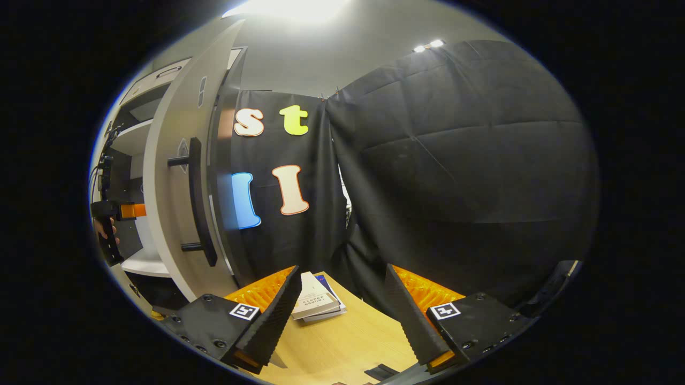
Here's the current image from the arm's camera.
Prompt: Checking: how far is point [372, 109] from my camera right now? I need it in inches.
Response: about 29.3 inches

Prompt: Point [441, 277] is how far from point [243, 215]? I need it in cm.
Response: about 93.1 centimetres

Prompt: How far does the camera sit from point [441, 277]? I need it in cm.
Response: about 52.9 centimetres

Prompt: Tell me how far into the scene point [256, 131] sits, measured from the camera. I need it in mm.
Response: about 836 millimetres

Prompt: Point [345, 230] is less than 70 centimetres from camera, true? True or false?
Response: false

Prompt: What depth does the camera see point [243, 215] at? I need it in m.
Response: about 0.711 metres

